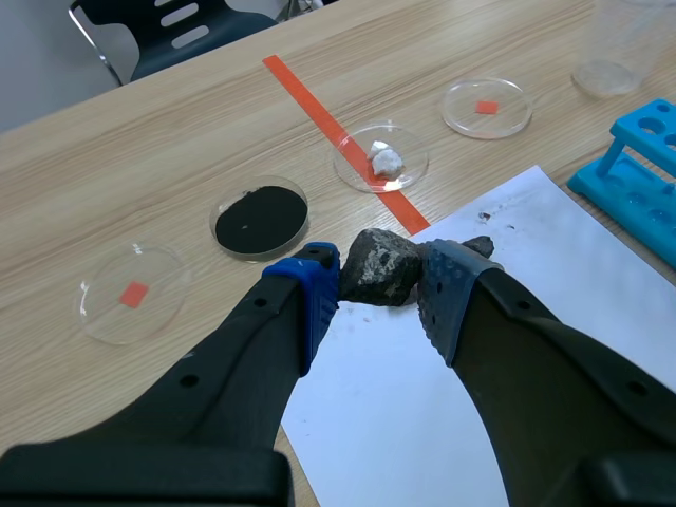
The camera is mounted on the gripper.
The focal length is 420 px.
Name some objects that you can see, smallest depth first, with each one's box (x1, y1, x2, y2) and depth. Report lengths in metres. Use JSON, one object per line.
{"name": "white paper sheet", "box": [283, 167, 676, 507], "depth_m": 0.273}
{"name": "blue test tube rack", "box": [568, 99, 676, 267], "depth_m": 0.331}
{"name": "clear petri dish", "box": [76, 243, 190, 344], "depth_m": 0.340}
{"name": "orange tape strip", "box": [263, 55, 430, 236], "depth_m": 0.360}
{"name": "clear petri dish", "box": [209, 176, 309, 262], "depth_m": 0.366}
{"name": "white rock", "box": [372, 148, 403, 180], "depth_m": 0.379}
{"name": "clear plastic cup", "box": [572, 0, 676, 96], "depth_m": 0.385}
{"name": "clear petri dish", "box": [333, 120, 429, 193], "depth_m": 0.400}
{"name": "clear petri dish", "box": [442, 78, 532, 139], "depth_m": 0.432}

